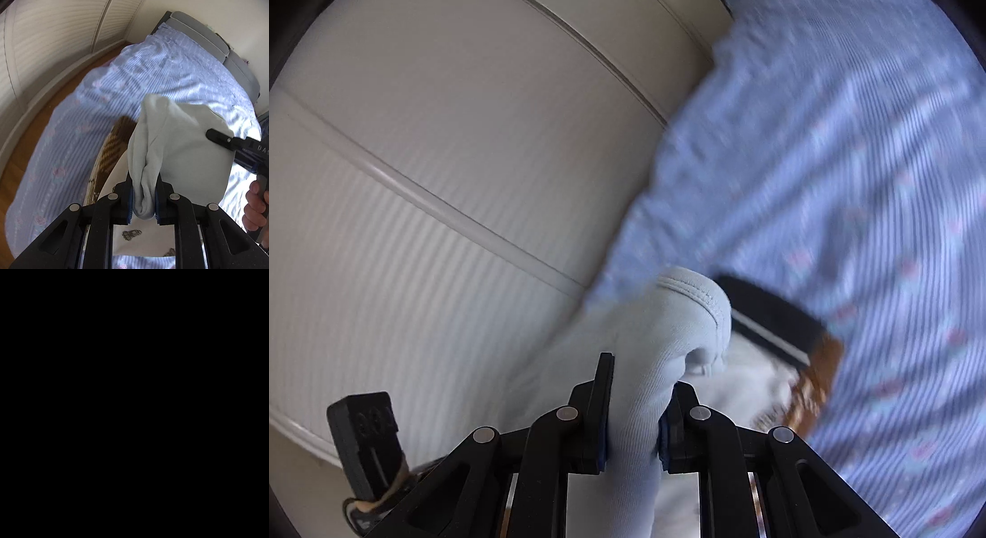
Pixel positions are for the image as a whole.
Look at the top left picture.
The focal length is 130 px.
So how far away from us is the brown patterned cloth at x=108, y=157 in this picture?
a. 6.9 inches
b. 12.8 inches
a
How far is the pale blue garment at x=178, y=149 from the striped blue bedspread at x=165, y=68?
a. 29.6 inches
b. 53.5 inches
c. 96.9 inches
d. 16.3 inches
d
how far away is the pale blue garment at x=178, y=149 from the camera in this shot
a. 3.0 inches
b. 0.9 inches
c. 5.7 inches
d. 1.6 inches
c
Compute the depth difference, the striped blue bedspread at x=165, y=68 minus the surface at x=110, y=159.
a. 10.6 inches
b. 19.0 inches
a
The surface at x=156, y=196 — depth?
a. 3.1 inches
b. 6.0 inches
a
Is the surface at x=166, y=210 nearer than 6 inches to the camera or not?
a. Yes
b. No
a
